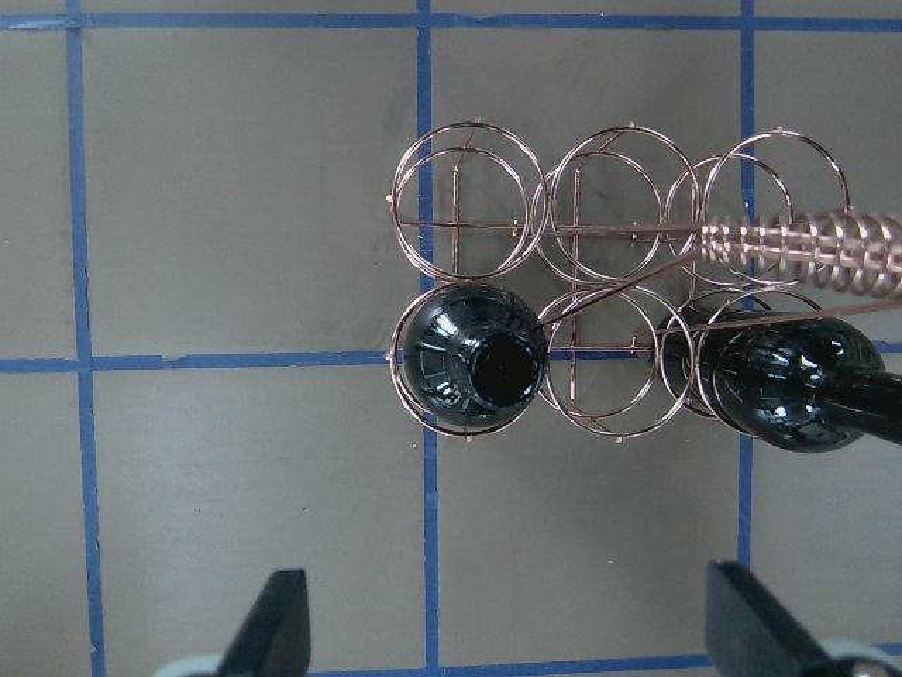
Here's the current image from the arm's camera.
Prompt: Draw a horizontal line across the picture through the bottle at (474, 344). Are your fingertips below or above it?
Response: Below

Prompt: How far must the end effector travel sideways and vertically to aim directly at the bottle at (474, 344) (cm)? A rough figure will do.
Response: Left by 1 cm / up by 5 cm

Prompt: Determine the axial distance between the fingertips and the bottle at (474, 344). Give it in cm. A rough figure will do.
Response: 7 cm

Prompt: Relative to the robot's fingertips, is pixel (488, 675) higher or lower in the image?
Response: Lower

